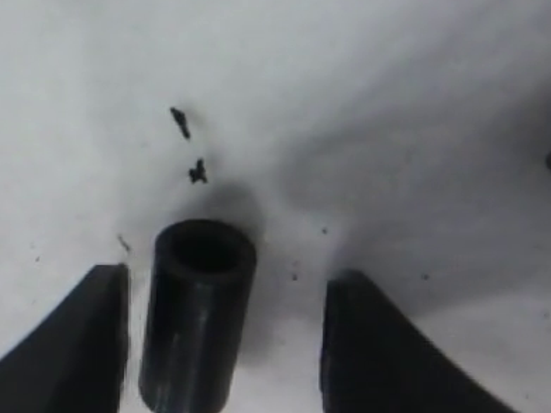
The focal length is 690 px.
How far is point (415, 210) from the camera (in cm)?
11.0
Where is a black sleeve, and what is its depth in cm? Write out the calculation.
Position in the image: (196, 322)
Edges: (147, 315), (242, 327)
Size in the image = √((242 - 147)² + (327 - 315)²) = 96 px
Actual size ≈ 1.7 cm
Distance from the camera = focal length · actual size / size in the image = 690 · 1.7 / 96 = 12.2 cm
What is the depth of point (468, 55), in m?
0.098
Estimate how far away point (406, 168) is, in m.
0.108
